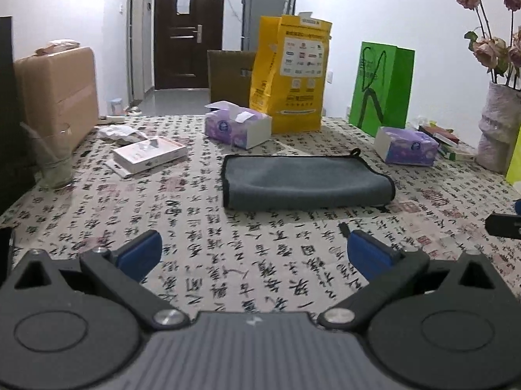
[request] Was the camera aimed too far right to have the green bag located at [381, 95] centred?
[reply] no
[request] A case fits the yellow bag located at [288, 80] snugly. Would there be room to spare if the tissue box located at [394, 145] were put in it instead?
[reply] yes
